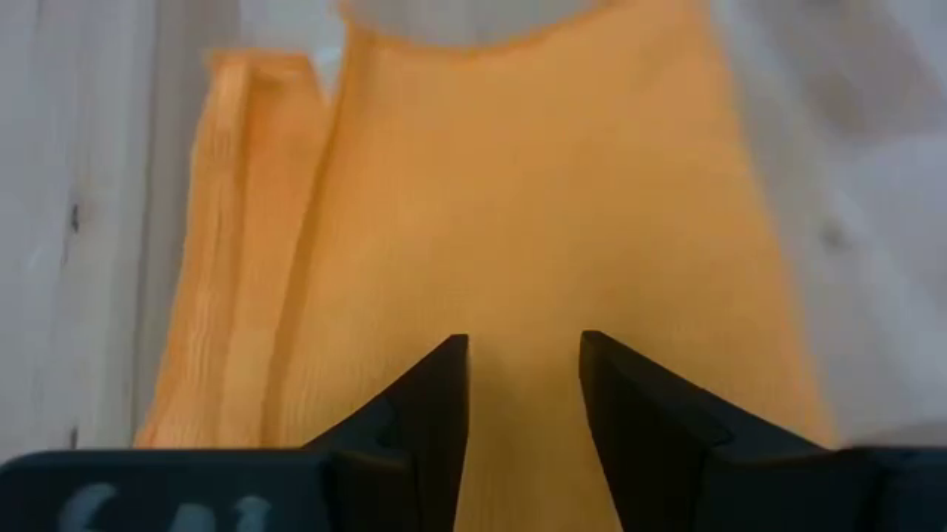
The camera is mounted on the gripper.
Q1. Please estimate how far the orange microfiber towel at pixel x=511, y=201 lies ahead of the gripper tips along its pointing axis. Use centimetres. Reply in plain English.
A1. The approach-axis offset between the TCP and the orange microfiber towel at pixel x=511, y=201 is 4.1 cm.

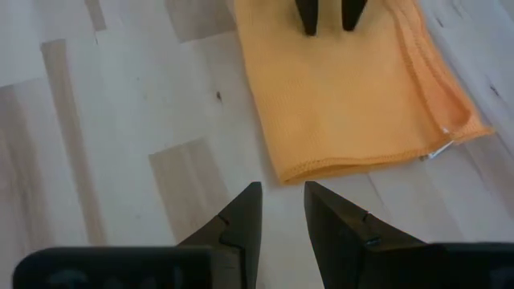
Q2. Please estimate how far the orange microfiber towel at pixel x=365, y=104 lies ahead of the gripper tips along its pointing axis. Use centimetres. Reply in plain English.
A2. The approach-axis offset between the TCP and the orange microfiber towel at pixel x=365, y=104 is 9.3 cm.

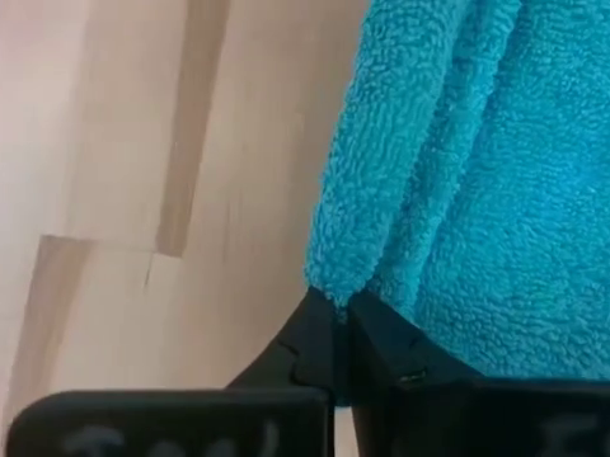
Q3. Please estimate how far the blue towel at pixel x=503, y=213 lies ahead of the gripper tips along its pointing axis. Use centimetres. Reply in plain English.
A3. The approach-axis offset between the TCP and the blue towel at pixel x=503, y=213 is 2.3 cm.

